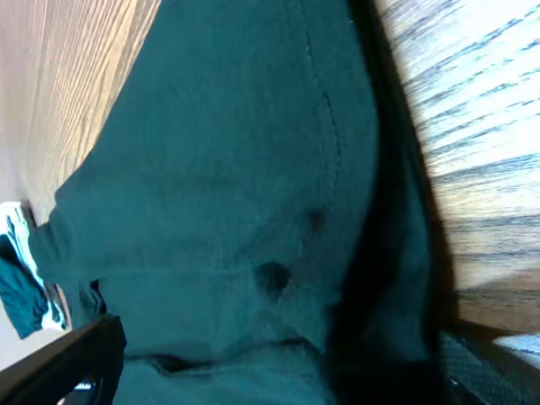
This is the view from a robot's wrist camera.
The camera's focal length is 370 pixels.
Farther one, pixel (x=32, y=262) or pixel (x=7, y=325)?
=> pixel (x=7, y=325)
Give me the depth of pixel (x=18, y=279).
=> 27.9 inches
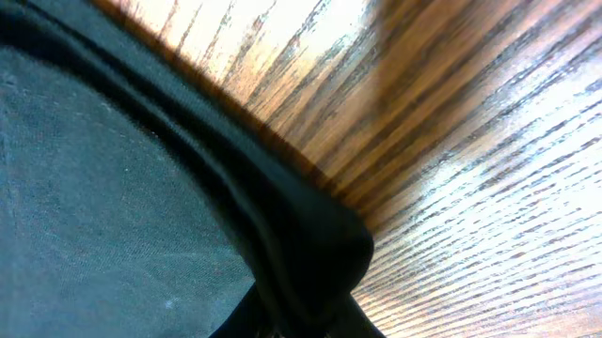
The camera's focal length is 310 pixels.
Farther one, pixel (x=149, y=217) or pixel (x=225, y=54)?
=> pixel (x=149, y=217)
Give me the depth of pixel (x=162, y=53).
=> 2.6 inches
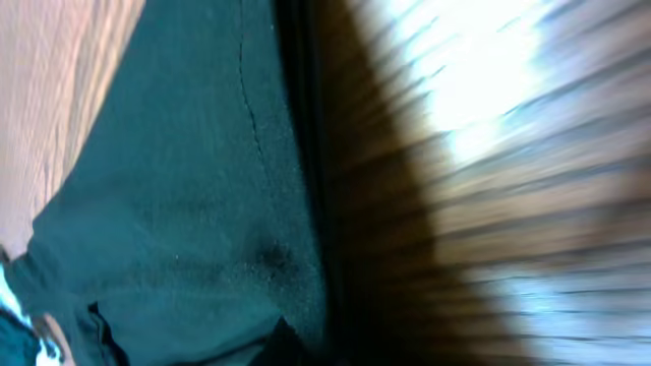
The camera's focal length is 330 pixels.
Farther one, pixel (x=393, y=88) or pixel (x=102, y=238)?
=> pixel (x=102, y=238)
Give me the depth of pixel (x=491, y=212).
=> 3.2 inches
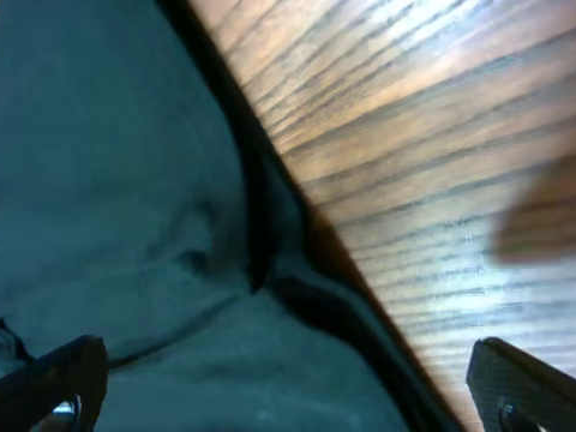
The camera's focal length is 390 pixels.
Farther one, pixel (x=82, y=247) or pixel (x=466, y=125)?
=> pixel (x=82, y=247)
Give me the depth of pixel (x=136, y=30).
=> 4.8 inches
